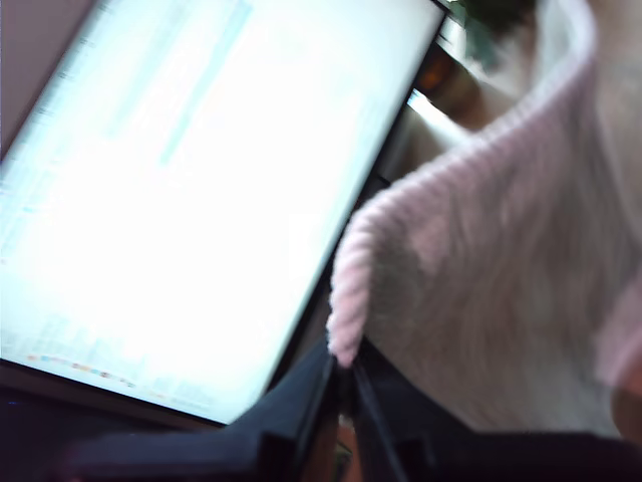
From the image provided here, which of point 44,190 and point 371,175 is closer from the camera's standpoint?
point 44,190

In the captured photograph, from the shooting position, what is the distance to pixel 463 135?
60.9 centimetres

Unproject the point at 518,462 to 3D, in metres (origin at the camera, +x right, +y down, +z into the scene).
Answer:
(0.022, 0.025, 0.053)

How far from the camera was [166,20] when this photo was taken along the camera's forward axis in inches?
16.17

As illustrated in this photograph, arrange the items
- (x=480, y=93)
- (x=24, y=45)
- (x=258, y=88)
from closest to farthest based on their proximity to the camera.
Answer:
1. (x=24, y=45)
2. (x=258, y=88)
3. (x=480, y=93)

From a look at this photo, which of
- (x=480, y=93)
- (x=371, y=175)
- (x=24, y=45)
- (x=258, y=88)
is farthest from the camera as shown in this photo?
(x=480, y=93)

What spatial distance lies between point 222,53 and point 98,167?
6.12 inches

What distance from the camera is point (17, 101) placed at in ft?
1.215

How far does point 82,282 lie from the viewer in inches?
15.83

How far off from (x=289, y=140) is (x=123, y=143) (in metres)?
0.156

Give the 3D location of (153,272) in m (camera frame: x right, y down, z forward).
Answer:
(-0.162, 0.024, 0.425)

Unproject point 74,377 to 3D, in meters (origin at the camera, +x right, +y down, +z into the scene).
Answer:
(-0.225, 0.116, 0.405)

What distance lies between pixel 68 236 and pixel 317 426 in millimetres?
379

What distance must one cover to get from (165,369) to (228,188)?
183mm

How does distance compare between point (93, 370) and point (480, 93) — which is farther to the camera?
point (480, 93)

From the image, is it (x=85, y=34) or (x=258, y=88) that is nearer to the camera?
(x=85, y=34)

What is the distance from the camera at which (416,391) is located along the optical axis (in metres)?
0.094

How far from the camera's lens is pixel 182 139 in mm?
426

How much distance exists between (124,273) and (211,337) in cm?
10.2

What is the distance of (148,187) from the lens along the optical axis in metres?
0.418

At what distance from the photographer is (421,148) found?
2.206 feet

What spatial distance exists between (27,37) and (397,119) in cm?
36.4

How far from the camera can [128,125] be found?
16.05 inches
